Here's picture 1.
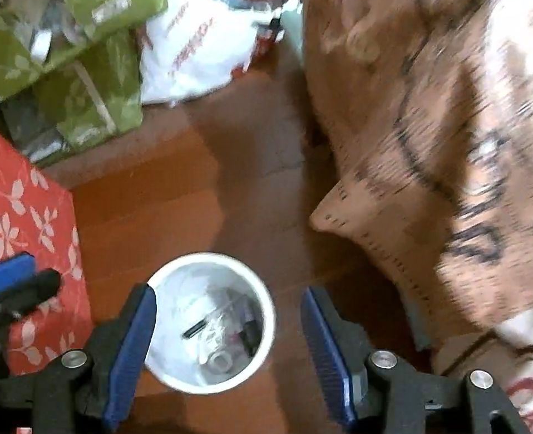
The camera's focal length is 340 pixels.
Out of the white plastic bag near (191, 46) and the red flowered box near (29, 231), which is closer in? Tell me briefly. The red flowered box sits closer.
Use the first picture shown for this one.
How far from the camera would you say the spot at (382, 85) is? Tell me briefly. About 28.2 cm.
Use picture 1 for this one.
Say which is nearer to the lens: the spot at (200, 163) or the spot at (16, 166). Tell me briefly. The spot at (16, 166), by the look of it.
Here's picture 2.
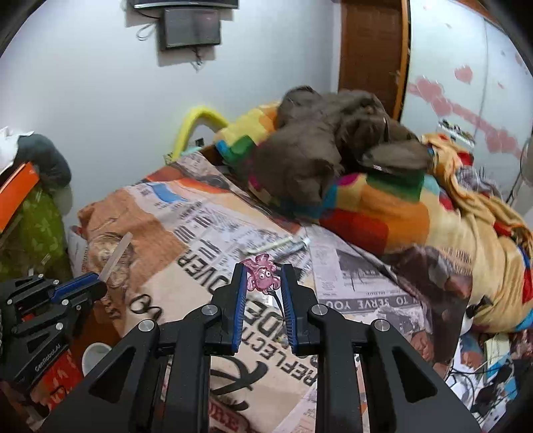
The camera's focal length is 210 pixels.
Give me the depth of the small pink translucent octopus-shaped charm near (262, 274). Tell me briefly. About 12.3 cm from the camera.
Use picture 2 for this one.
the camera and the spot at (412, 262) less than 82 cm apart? Yes
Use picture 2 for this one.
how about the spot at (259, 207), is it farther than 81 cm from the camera No
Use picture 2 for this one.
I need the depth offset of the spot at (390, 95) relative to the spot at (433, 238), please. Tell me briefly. Around 141.1 cm deeper.
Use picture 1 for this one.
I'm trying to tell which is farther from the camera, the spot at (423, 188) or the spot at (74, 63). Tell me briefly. The spot at (74, 63) is the farther one.
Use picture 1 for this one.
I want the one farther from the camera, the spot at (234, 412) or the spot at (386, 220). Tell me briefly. The spot at (234, 412) sits farther back.
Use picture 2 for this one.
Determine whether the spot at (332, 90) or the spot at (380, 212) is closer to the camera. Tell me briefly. The spot at (380, 212) is closer.
